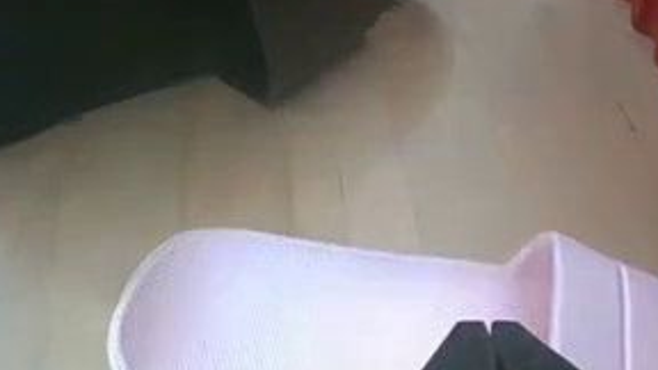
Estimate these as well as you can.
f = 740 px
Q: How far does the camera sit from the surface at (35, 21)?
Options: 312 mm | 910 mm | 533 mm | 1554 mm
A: 312 mm
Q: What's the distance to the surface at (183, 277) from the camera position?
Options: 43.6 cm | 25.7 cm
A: 25.7 cm
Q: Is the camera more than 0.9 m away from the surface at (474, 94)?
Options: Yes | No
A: No
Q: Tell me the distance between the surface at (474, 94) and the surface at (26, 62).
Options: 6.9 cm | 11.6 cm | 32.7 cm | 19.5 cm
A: 19.5 cm
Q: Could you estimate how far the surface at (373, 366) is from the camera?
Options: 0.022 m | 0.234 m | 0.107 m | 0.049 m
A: 0.234 m
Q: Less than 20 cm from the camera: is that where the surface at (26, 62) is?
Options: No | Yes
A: No
